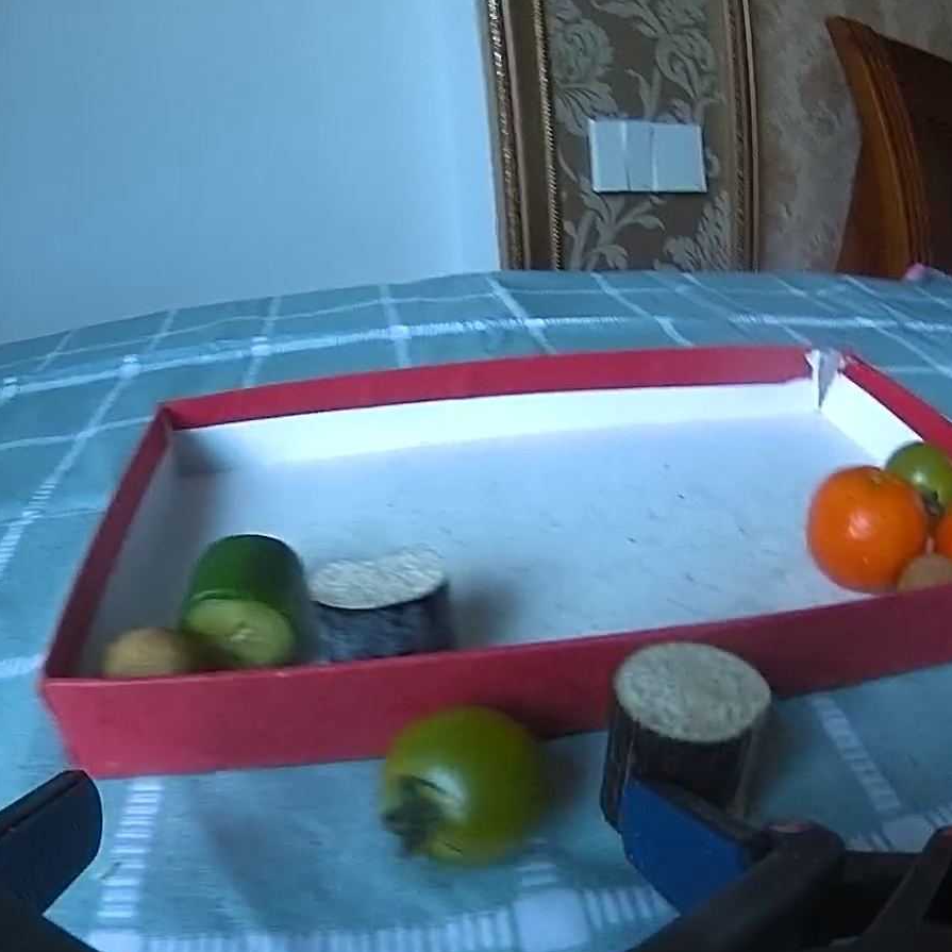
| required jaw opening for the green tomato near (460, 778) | 0.034 metres |
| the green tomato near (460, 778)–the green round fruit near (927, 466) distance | 0.218 metres |
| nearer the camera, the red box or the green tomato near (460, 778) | the green tomato |
